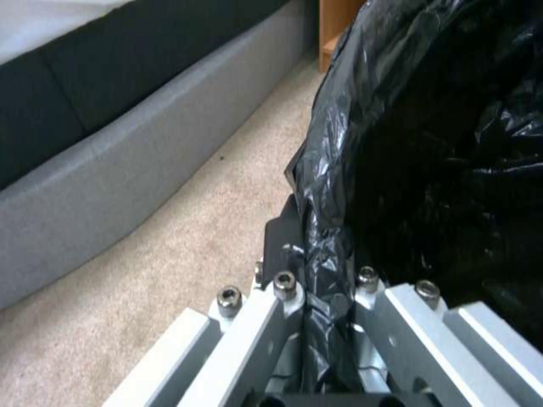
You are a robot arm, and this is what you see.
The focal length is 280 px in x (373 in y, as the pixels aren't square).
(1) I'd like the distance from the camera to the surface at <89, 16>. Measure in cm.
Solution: 43.5 cm.
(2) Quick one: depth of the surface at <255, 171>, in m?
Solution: 0.698 m.
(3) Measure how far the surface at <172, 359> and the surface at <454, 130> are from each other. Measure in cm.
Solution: 18.7 cm.
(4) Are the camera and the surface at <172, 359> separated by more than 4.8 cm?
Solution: Yes.
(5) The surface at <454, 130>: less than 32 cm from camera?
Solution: Yes.
